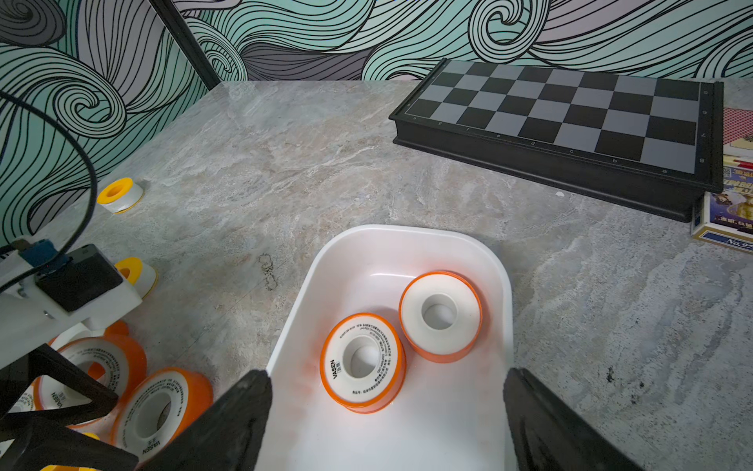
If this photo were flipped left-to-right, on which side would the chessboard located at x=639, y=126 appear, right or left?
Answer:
Left.
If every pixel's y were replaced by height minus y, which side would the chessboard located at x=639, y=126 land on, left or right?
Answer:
Right.
